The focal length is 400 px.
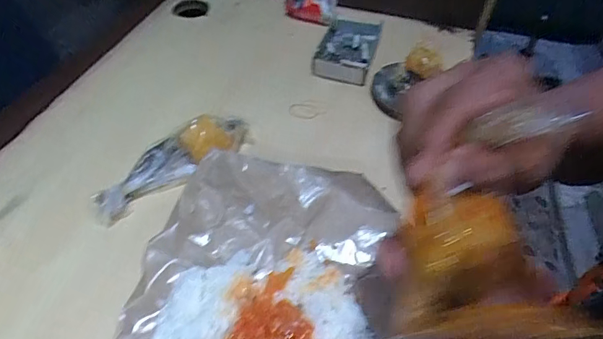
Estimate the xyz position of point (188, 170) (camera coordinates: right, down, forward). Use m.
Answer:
(-0.124, 0.001, 0.442)

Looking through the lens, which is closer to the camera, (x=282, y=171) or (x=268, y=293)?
(x=268, y=293)

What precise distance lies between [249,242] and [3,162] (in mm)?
316

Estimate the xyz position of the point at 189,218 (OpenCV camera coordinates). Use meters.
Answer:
(-0.108, 0.048, 0.390)

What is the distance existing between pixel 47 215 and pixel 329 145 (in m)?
0.323

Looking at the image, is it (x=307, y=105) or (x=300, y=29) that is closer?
(x=307, y=105)

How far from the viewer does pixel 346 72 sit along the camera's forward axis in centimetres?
59.5

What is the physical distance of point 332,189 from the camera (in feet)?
1.333

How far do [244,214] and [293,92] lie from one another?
0.881 feet

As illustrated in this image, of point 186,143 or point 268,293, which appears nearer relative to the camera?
point 268,293

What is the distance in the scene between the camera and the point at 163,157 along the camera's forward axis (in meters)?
0.439

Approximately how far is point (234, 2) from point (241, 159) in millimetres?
433

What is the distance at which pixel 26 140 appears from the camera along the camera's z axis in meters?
0.504

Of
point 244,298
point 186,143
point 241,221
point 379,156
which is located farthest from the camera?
point 379,156

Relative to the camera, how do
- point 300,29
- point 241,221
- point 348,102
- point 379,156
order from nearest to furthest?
point 241,221 < point 379,156 < point 348,102 < point 300,29

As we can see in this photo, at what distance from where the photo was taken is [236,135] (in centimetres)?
48.2

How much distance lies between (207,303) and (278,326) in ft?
0.203

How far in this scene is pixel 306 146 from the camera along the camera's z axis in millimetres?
504

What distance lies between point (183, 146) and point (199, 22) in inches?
13.26

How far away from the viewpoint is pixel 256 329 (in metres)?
0.322

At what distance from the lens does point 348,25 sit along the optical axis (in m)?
0.675

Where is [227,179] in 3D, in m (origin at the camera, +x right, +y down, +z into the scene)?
(-0.072, 0.010, 0.393)

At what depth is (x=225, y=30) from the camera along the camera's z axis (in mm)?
695
